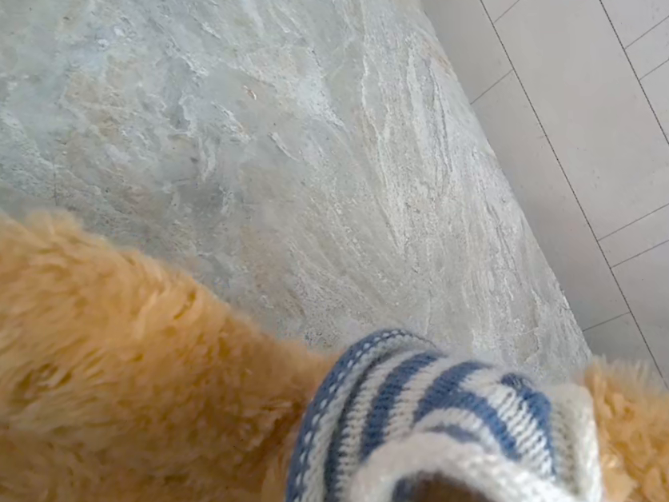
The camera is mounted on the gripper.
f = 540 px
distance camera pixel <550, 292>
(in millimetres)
The depth is 623 mm.
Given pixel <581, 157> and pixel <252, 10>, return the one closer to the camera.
Pixel <252, 10>, I think.
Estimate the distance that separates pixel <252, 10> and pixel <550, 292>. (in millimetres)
My estimate is 425 mm.
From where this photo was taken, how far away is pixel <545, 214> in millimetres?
The depth is 709 mm.
